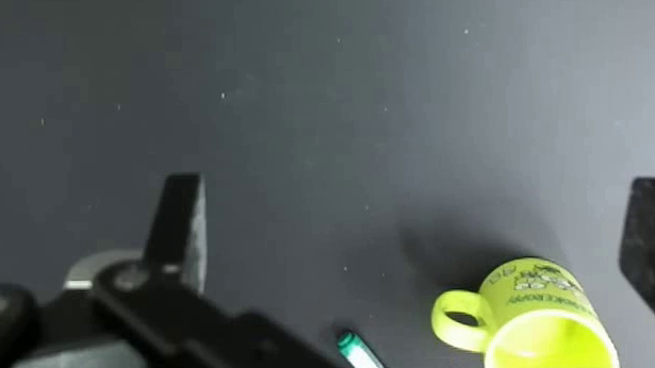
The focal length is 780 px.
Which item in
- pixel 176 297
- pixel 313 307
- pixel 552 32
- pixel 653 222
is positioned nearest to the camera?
pixel 176 297

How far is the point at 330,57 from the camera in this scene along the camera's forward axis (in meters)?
0.596

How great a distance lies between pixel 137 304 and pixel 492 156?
52.2 cm

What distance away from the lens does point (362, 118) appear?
0.608 metres

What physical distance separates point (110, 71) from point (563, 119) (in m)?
0.354

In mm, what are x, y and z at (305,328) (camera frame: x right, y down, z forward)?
(-20, 120, 669)

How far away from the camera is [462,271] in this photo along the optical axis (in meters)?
0.639

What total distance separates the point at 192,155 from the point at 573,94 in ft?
0.977

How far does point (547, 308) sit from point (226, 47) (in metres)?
0.300

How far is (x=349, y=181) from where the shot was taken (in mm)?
625

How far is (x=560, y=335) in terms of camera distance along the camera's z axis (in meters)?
0.605

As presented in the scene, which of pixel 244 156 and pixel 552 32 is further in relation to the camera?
pixel 244 156

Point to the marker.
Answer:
[362, 358]

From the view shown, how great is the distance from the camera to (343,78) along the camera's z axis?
23.62 inches

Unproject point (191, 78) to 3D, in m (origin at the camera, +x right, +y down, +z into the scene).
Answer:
(-0.109, -0.084, 0.612)

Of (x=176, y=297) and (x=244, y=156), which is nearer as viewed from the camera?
(x=176, y=297)

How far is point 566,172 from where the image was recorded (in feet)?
1.989

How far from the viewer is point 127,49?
2.000 feet
